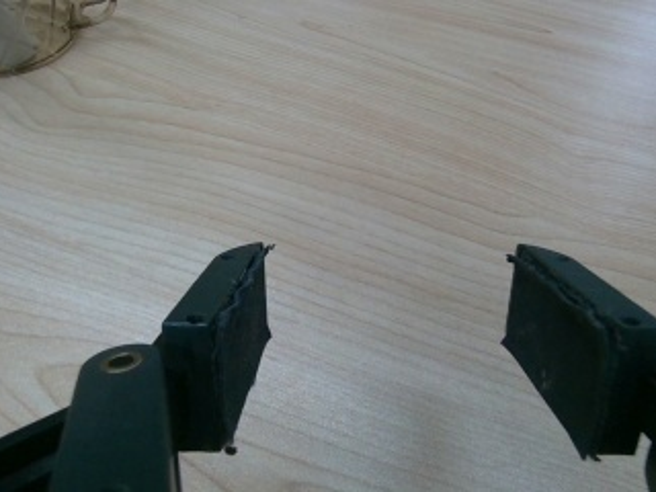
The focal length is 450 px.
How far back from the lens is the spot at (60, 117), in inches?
8.6in

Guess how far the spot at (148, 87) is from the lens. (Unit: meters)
0.232m

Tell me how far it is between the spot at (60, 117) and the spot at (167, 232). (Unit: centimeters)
9.2cm

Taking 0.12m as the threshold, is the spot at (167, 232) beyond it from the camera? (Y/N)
Y

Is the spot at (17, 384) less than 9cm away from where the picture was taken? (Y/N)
N

